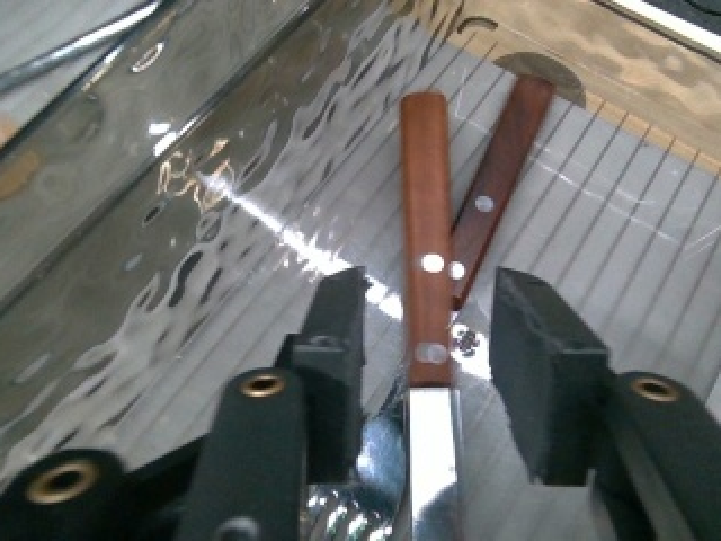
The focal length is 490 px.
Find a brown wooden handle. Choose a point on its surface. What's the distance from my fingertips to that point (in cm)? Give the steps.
Where the fingertips would meet: at (418, 308), depth ≈ 11.2 cm
Brown wooden handle: at (424, 165), depth ≈ 15.9 cm
Forward = object depth - fingertip depth = 15.9 - 11.2 = 4.7 cm
Right of the fingertips ≈ 0.6 cm
Down from the fingertips ≈ -4.3 cm
Straight-line distance = √(forward² + right² + down²) = √(4.7² + 0.6² + (-4.3)²) = 6.4 cm
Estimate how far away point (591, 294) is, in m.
0.17
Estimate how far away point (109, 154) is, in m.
0.11
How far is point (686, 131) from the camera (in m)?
0.19
